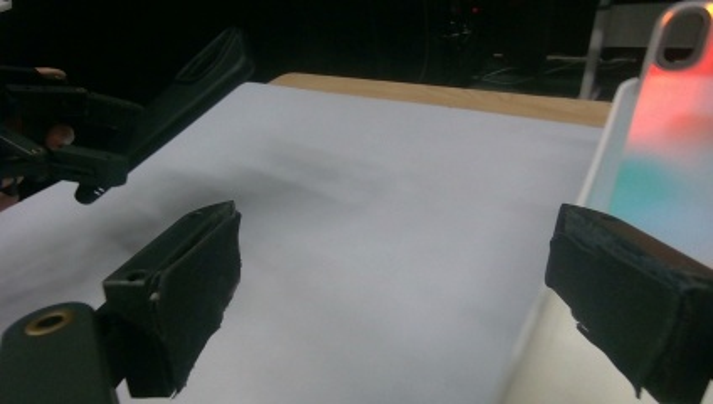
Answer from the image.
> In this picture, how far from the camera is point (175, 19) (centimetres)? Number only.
114.3
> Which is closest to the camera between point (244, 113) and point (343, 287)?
point (343, 287)
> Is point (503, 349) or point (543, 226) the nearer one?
point (503, 349)
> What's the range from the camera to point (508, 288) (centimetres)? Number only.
23.8
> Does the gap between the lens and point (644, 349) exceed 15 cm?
Nope
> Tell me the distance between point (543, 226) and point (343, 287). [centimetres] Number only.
15.6
